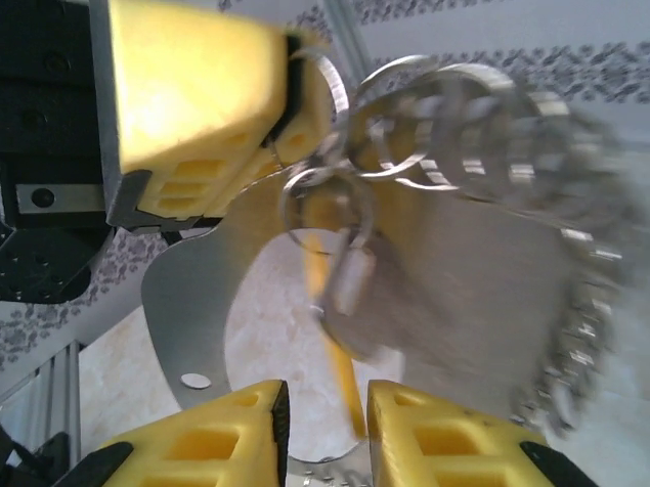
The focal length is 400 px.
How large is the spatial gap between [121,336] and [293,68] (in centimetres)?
68.1

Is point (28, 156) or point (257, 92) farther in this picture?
point (28, 156)

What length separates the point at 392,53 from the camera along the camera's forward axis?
725 mm

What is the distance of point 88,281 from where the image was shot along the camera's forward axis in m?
0.230

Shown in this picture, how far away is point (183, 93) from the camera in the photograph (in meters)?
0.073

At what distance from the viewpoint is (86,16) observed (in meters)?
0.115

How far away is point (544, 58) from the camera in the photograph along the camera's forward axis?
1.662ft

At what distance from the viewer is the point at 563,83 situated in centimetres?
50.6

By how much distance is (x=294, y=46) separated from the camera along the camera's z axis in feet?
0.235

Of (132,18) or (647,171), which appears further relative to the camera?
(647,171)

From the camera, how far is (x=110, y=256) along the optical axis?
2.248 feet

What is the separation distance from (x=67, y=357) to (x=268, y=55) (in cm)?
76.9

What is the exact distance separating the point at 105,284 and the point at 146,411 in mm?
296

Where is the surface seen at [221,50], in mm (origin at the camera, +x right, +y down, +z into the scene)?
(-18, -34, 71)

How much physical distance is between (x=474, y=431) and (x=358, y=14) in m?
0.798

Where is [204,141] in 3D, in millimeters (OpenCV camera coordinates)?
(-23, -19, 75)

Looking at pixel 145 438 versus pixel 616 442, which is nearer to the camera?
pixel 145 438
